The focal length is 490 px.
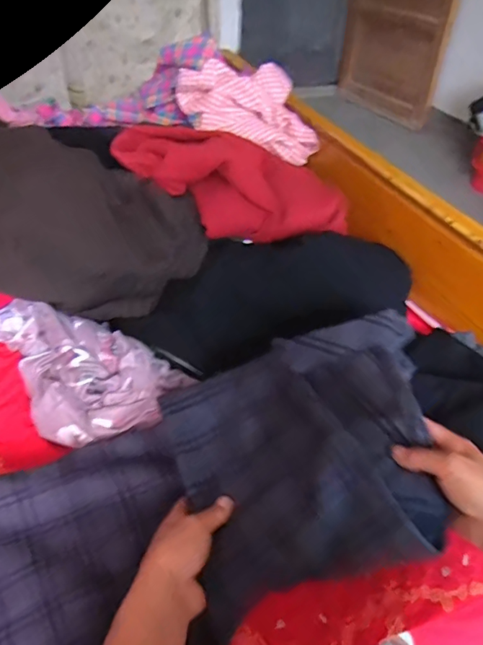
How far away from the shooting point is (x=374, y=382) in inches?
20.05

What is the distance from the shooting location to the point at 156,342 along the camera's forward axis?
72.0 centimetres

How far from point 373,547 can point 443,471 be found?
8.8 cm

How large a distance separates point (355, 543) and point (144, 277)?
0.452 m

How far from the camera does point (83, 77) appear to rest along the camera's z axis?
240.6 cm

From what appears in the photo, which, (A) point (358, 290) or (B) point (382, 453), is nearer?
(B) point (382, 453)

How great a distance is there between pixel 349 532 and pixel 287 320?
33.9 cm

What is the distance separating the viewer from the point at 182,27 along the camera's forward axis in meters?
2.341

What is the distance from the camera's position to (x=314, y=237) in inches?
26.78

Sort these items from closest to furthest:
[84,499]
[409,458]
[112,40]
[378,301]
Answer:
[409,458], [84,499], [378,301], [112,40]

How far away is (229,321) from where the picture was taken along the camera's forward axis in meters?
0.720

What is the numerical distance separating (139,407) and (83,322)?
165mm

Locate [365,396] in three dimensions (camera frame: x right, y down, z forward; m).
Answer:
(0.130, 0.077, 0.510)

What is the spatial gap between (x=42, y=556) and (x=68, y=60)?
248.2 cm

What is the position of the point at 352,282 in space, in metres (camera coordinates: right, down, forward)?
(0.154, -0.055, 0.672)

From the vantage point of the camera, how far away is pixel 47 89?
2.336m

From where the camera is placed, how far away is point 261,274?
0.702 metres

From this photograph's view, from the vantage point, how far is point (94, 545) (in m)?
0.475

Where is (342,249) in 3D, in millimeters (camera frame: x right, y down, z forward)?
(143, -104, 690)

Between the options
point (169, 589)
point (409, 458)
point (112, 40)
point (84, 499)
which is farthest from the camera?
point (112, 40)

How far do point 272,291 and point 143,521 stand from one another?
13.94 inches

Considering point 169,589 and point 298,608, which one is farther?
point 298,608

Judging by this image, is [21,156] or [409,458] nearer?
[409,458]
